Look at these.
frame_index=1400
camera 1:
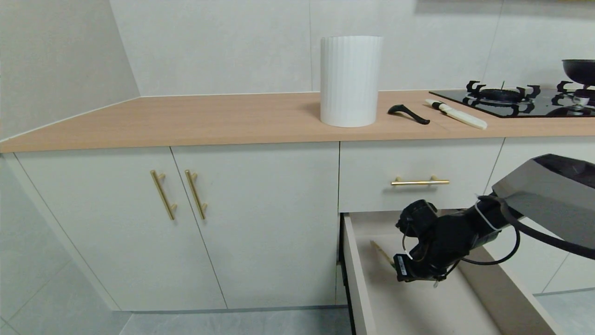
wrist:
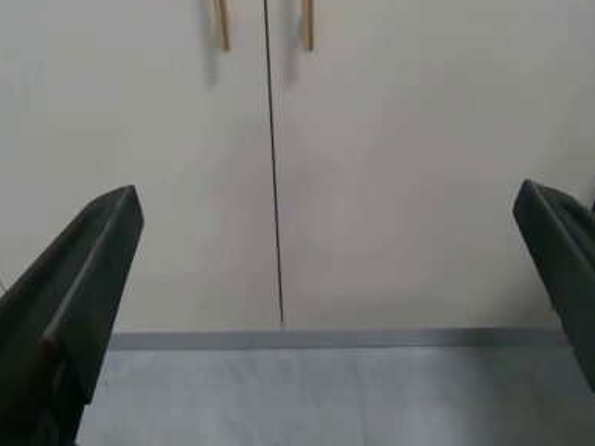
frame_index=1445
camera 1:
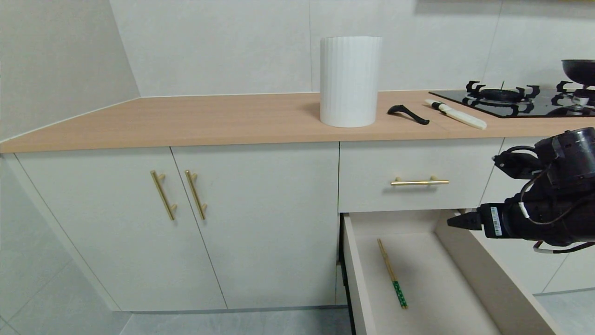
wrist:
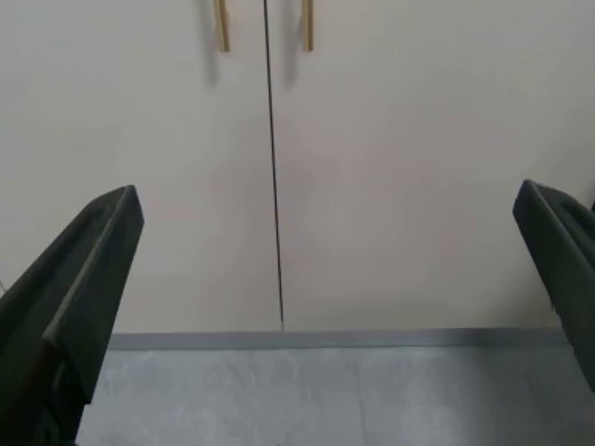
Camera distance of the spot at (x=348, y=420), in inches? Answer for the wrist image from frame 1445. 31.3
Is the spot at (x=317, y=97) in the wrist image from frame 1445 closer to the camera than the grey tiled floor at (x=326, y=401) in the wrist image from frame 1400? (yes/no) Yes
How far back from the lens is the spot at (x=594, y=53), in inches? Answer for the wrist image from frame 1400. 20.4
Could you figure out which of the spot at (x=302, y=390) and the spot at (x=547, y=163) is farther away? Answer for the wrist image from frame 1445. spot at (x=302, y=390)
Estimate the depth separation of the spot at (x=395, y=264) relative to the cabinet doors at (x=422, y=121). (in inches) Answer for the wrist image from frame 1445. 5.4
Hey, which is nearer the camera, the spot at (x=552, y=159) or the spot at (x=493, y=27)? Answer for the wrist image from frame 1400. spot at (x=493, y=27)
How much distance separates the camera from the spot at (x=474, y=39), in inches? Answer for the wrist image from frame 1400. 20.0
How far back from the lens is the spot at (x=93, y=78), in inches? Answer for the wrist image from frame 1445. 20.8
